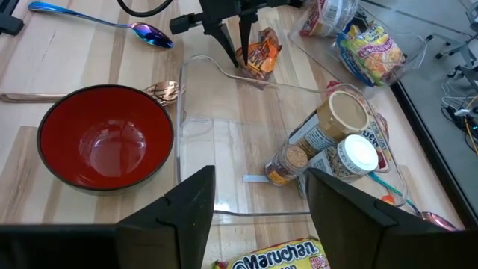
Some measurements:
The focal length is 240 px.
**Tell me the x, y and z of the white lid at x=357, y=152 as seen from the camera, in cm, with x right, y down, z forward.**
[13.0, 1.9, 26.6]

